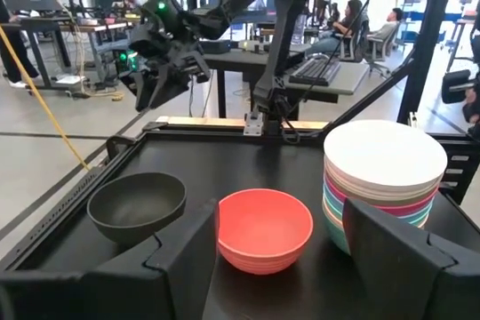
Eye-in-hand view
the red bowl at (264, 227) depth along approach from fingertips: 32.0 centimeters
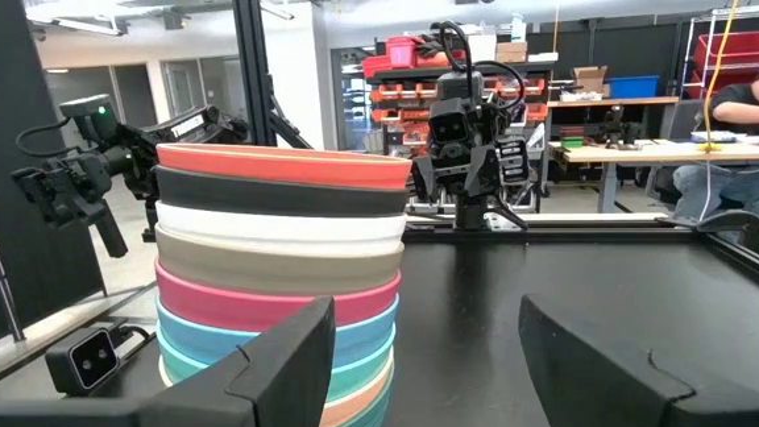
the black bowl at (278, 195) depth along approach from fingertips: 10.0 centimeters
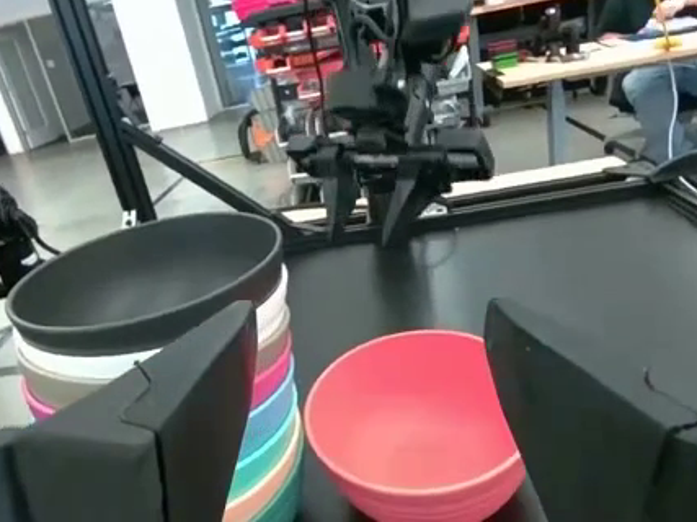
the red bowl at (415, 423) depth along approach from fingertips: 21.5 centimeters
